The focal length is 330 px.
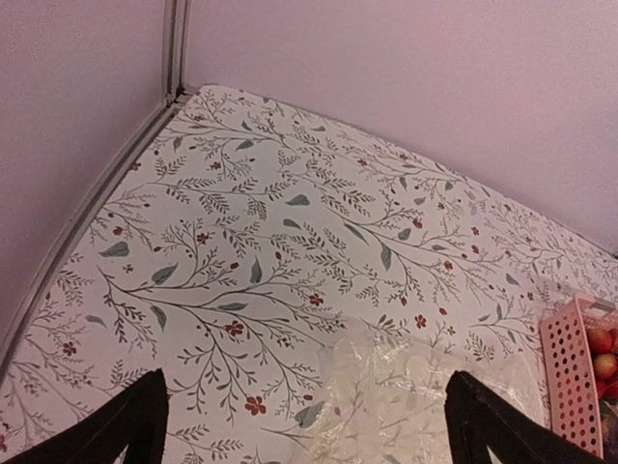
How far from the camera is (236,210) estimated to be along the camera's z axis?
1.250 feet

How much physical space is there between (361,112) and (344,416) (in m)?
0.46

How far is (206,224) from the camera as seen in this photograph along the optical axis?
1.172 ft

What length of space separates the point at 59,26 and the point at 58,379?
0.33 metres

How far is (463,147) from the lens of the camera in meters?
0.54

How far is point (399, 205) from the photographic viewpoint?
18.26 inches

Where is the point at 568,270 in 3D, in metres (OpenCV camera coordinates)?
(0.519, 0.085, 0.506)

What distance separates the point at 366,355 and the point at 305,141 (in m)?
0.32

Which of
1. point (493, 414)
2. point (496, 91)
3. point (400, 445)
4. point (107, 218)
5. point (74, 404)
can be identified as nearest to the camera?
point (493, 414)

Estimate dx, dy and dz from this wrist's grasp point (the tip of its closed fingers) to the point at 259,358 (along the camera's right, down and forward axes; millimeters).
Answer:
(-44, 69, 193)

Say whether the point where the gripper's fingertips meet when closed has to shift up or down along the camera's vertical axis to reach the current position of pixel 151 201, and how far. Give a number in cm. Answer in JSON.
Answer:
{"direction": "up", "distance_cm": 8.2}

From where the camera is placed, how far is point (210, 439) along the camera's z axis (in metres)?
0.23

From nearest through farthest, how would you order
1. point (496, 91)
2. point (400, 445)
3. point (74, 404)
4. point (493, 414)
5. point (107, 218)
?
point (493, 414) → point (74, 404) → point (400, 445) → point (107, 218) → point (496, 91)

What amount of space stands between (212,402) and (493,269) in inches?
16.65

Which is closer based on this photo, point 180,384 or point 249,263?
point 180,384

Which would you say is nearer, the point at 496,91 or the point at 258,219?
the point at 258,219

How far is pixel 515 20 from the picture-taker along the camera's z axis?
1.149 feet

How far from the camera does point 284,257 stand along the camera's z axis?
1.183 feet

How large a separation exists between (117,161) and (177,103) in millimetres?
157

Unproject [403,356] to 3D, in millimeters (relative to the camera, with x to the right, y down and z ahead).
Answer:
(104, 138, 325)

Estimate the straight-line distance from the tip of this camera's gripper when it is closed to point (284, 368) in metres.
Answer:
0.21

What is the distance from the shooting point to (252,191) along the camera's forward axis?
40.4 centimetres

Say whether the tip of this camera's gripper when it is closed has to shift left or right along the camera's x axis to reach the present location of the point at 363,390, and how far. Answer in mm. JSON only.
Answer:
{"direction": "right", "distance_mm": 56}

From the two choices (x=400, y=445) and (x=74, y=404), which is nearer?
(x=74, y=404)

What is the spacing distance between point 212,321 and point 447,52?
0.48 metres

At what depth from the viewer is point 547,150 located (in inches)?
19.54

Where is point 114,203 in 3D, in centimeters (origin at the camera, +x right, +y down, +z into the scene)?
(-22.3, -2.8, 33.9)
